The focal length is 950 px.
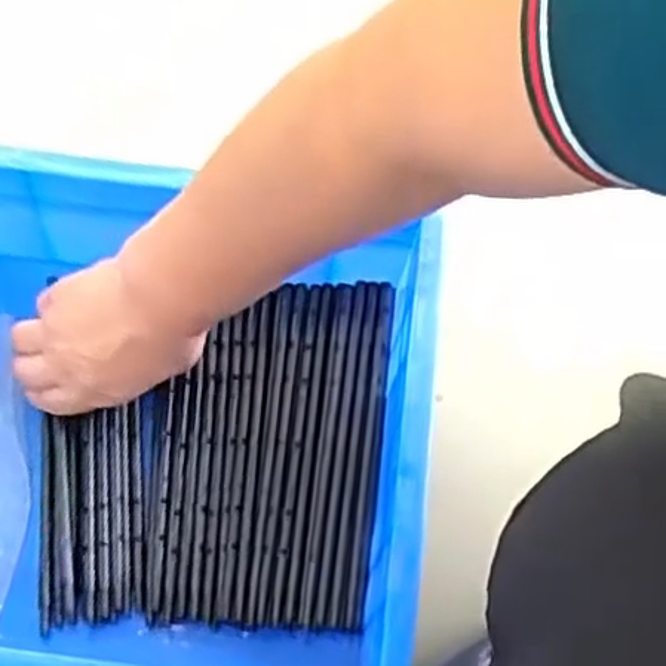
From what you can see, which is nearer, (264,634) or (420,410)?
(420,410)

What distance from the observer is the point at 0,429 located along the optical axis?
0.609 m

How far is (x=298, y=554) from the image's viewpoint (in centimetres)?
56.1

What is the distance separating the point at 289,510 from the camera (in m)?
0.573

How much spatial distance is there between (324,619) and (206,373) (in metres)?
0.177

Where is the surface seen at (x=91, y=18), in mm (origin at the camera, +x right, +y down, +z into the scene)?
(-299, -378, 1226)

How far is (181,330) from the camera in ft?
1.749

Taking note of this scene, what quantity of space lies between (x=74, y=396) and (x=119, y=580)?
0.377 feet

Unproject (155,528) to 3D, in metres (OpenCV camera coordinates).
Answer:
(-0.110, 0.122, 0.575)

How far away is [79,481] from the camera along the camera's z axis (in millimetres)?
581

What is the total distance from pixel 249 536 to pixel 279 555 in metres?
0.023

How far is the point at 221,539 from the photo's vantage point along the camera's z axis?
22.57 inches

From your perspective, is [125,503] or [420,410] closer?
[420,410]

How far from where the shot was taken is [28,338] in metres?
0.573

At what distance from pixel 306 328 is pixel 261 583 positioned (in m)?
0.169

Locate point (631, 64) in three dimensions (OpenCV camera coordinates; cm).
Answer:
(7.4, -6.5, 25.1)

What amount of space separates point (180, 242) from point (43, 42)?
0.923m

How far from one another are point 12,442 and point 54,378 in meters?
0.067

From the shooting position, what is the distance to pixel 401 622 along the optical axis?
47.1 cm

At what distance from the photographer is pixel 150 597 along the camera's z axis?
1.842ft
